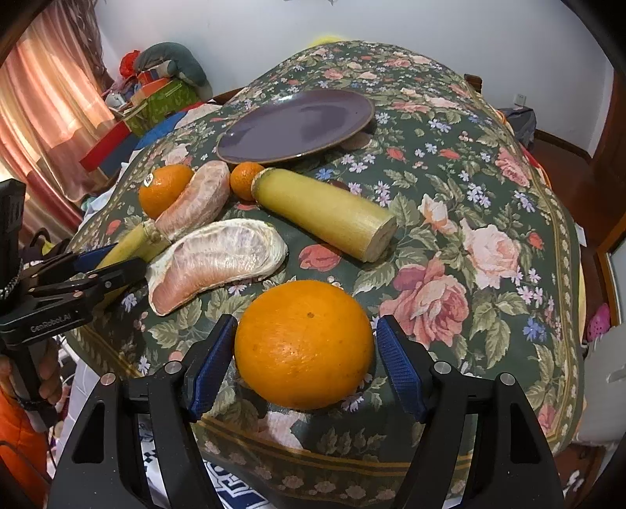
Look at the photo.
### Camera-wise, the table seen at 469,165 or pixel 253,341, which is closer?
Pixel 253,341.

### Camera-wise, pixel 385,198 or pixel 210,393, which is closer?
Pixel 210,393.

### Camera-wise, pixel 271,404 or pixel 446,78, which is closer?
Pixel 271,404.

